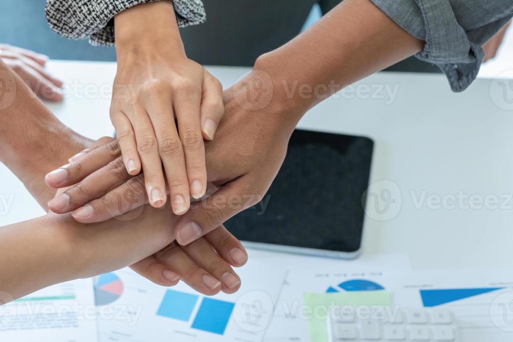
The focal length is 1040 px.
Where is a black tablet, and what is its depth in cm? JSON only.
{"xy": [313, 198], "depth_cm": 104.0}
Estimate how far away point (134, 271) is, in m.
0.985
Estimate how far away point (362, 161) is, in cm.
107.9
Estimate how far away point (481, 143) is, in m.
1.118
